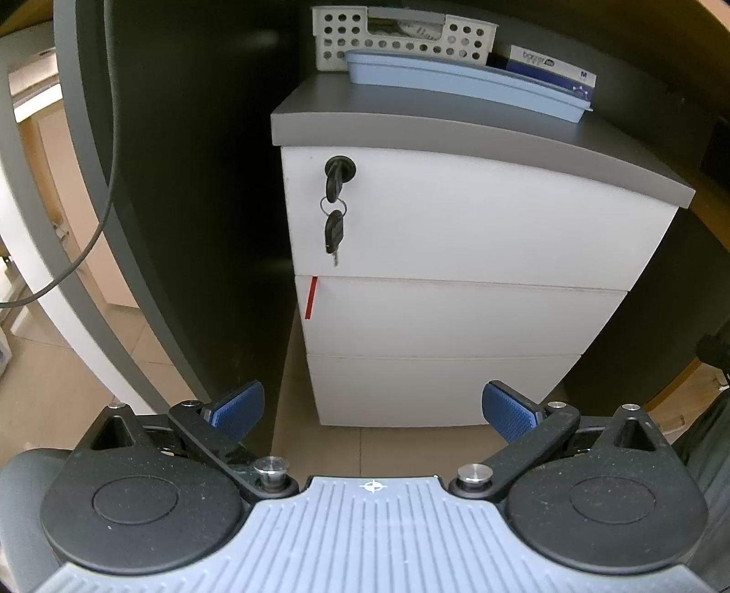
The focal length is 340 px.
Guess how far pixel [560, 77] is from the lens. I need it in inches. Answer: 12.5 in
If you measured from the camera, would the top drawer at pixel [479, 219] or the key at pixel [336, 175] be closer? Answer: the key
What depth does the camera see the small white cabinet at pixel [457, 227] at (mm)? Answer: 283 mm
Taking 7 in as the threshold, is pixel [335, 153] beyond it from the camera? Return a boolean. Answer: true
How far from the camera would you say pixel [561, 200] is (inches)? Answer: 10.1 in
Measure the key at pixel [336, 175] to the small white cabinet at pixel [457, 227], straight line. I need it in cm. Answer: 11.7 cm
